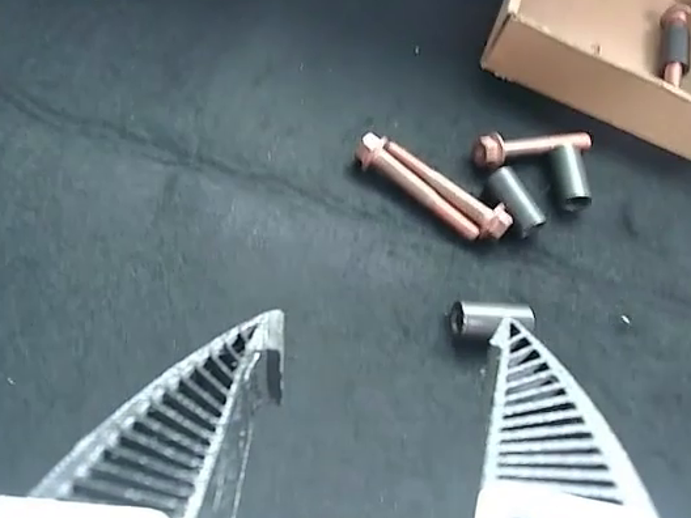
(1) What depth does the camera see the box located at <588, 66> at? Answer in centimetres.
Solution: 33.7 cm
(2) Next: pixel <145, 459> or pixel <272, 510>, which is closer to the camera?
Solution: Pixel <145, 459>
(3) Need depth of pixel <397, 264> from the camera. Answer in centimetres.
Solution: 29.0 cm
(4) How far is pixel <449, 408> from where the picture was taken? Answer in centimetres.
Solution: 26.4 cm
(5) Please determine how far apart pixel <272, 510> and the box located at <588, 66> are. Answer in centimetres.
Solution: 28.3 cm
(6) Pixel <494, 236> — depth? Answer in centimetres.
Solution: 30.2 cm
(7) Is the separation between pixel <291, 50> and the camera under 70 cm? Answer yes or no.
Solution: Yes
